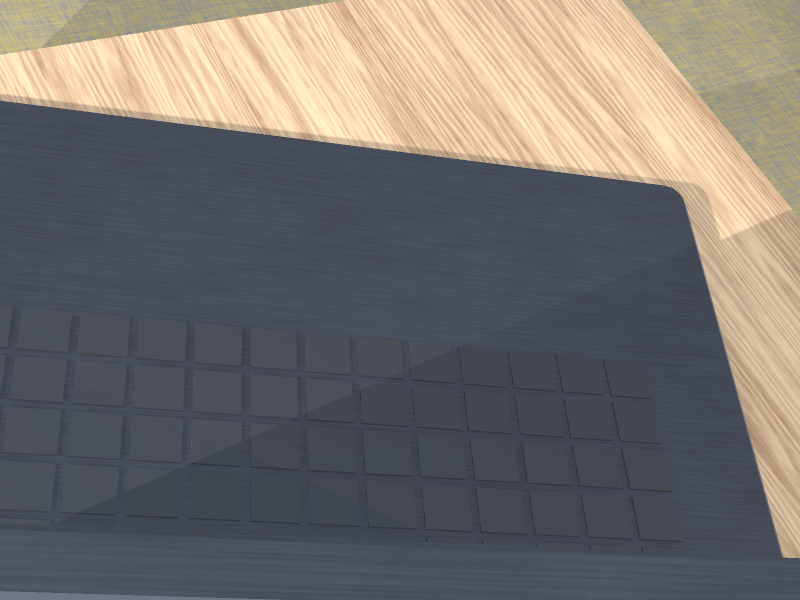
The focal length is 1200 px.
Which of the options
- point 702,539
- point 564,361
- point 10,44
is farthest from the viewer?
point 10,44

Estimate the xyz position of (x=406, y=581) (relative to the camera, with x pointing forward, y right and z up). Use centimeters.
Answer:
(15.2, 0.1, -3.6)

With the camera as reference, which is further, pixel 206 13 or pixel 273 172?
pixel 206 13

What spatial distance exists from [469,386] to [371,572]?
0.276 metres

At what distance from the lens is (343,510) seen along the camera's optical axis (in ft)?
1.258

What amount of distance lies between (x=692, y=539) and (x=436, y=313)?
12.0 centimetres

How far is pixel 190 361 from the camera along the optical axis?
402mm

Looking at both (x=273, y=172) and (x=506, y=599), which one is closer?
(x=506, y=599)

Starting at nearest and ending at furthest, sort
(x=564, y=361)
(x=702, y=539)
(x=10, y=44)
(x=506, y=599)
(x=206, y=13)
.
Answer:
(x=506, y=599) < (x=702, y=539) < (x=564, y=361) < (x=10, y=44) < (x=206, y=13)

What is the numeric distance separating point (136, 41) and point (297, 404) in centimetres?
19.0

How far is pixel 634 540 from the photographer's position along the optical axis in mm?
406

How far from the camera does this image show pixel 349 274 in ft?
1.450

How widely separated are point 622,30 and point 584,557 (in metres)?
0.472

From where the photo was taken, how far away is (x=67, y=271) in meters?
0.411

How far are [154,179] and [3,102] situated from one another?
0.210ft

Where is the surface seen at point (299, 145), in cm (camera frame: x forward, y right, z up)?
(47.4, -4.0, 6.1)

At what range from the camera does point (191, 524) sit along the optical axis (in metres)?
0.368

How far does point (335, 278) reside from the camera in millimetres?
439

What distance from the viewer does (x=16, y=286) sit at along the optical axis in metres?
0.402

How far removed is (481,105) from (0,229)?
0.220 meters

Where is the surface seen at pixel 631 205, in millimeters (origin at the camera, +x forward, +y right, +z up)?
(503, 97, 40)

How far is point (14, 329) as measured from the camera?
1.287 ft
